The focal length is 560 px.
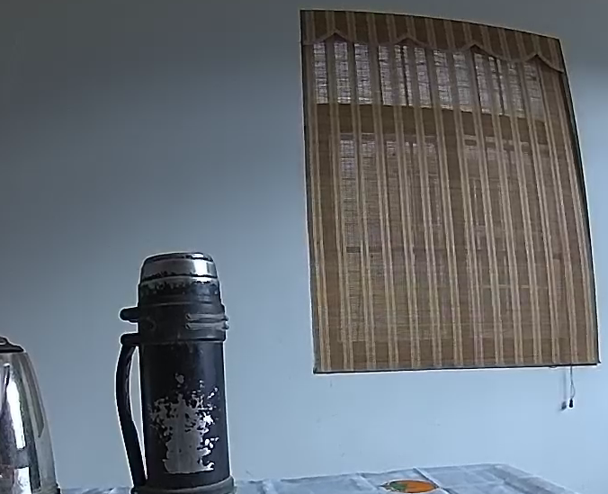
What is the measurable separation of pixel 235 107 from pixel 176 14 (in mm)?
550

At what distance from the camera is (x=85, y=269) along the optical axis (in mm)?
1952

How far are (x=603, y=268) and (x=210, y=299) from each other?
1985 mm

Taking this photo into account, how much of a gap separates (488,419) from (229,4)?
2.008m

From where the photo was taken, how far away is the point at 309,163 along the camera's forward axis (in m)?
2.127

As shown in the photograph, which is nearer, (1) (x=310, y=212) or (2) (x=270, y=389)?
(2) (x=270, y=389)

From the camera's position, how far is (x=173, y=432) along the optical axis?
613mm

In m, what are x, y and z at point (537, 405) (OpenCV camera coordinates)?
(0.921, 0.582, 1.971)

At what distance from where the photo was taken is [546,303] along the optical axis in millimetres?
2069

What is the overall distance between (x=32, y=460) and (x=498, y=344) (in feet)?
5.880

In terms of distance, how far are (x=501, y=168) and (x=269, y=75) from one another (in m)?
0.996

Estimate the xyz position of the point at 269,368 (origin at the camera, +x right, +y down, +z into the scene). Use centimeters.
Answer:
(-12.3, 42.9, 192.6)

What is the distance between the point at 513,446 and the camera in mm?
1929

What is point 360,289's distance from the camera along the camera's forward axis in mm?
2043

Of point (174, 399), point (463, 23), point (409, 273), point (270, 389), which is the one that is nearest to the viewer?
point (174, 399)

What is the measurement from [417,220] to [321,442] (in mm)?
913

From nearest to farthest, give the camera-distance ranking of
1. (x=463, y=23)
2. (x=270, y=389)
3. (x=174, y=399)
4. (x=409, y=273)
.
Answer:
(x=174, y=399)
(x=270, y=389)
(x=409, y=273)
(x=463, y=23)

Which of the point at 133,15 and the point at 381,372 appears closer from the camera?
the point at 381,372

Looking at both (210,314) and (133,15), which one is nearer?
(210,314)

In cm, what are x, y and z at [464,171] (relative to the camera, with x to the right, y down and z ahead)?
(63.4, -32.7, 216.9)

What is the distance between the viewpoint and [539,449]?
6.339 ft

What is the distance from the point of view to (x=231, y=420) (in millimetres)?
1879

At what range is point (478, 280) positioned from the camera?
207.5 centimetres
